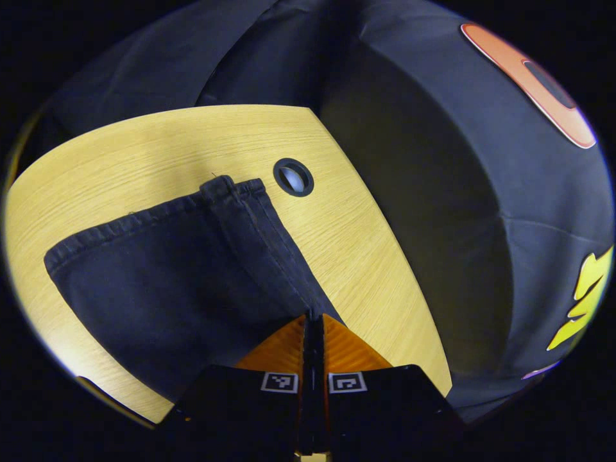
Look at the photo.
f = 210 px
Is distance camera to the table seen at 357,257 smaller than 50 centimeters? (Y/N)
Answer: Y.
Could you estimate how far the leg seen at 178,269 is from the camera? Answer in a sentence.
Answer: The camera's distance to the leg seen at 178,269 comes out to 11.4 centimeters.
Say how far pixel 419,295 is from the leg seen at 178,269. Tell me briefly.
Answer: Straight-line distance, pixel 419,295 to the leg seen at 178,269: 34.7 centimeters.
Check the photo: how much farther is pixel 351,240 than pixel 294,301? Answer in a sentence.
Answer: With pixel 294,301 set to zero depth, pixel 351,240 sits at 8.6 centimeters.
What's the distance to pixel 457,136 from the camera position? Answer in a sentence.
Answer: The scene depth at pixel 457,136 is 14.6 centimeters.
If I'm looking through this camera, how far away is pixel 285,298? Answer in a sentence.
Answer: From the lens, pixel 285,298 is about 15.0 centimeters away.
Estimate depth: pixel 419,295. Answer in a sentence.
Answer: The scene depth at pixel 419,295 is 30.0 centimeters.
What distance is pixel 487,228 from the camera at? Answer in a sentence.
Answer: Pixel 487,228 appears at a camera distance of 16.9 centimeters.
